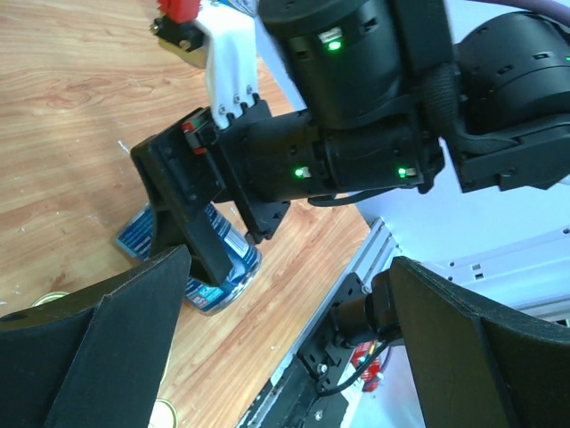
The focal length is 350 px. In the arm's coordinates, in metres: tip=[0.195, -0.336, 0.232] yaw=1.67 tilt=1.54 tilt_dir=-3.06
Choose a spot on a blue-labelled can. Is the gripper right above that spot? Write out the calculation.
Blue-labelled can: at (210, 299)
Going straight down, the gripper lands at: (102, 359)
Gap right in the image: about 0.054 m
Gap up in the image: about 0.052 m
Image right, in the arm's axes = (cos(yaw), sin(yaw)) = (cos(1.67), sin(1.67)) = (-0.099, 0.995)
Image up, in the arm's axes = (-sin(yaw), cos(yaw)) = (-0.995, -0.099)
Move = gap right * image right + gap up * image up = 0.054 * (-0.099, 0.995) + 0.052 * (-0.995, -0.099) = (-0.057, 0.049) m
Target = tip + move = (0.195, -0.336) + (-0.057, 0.049) = (0.138, -0.287) m
Length of the move = sqrt((-0.057)^2 + 0.049^2) = 0.075 m
Lined up (within 0.02 m)? 0.075 >= 0.02, so no
